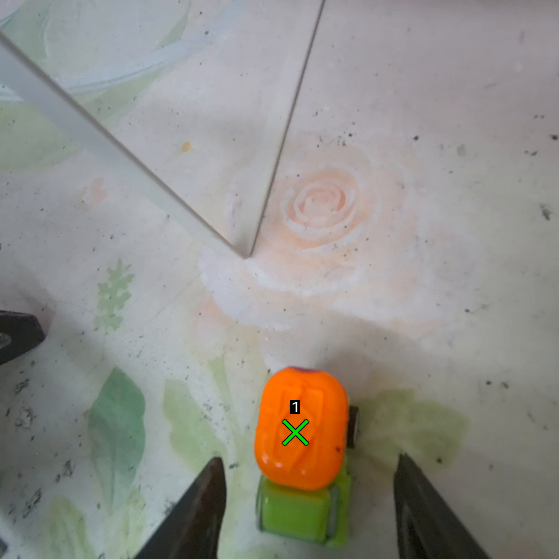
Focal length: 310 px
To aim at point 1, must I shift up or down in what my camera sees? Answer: up
